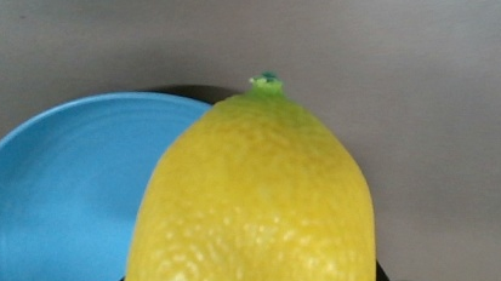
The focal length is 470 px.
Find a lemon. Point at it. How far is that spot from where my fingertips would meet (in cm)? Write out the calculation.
Where the fingertips would meet: pixel (263, 250), depth ≈ 16.4 cm
Lemon: pixel (251, 259), depth ≈ 9.2 cm
Ahead = object depth - fingertip depth = 9.2 - 16.4 = -7.2 cm
Right of the fingertips ≈ 0.2 cm
Down from the fingertips ≈ -2.4 cm
Distance = sqrt(ahead^2 + right^2 + down^2) = sqrt((-7.2)^2 + 0.2^2 + (-2.4)^2) = 7.6 cm
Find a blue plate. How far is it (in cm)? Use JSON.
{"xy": [46, 210], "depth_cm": 24.0}
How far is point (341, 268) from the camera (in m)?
0.10
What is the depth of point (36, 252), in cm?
24.5
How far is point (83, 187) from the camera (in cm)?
24.0
